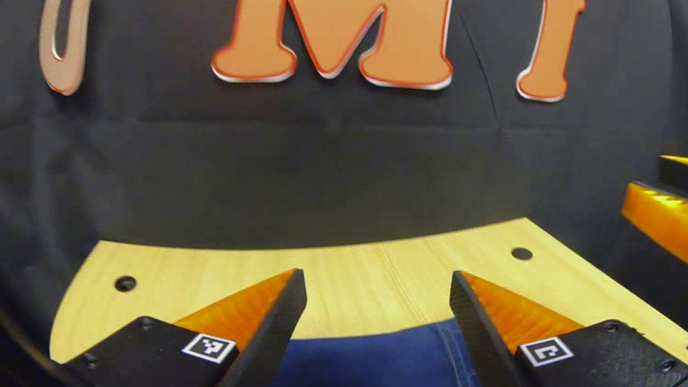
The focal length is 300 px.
distance from the spot at pixel x=506, y=40 to the light wooden table seen at x=382, y=271 is roughly 54.4 cm
Measured from the camera, the light wooden table seen at x=382, y=271 is 56.2 cm away.
From the look of it, the spot at pixel x=523, y=252 is 56.2 cm from the camera.
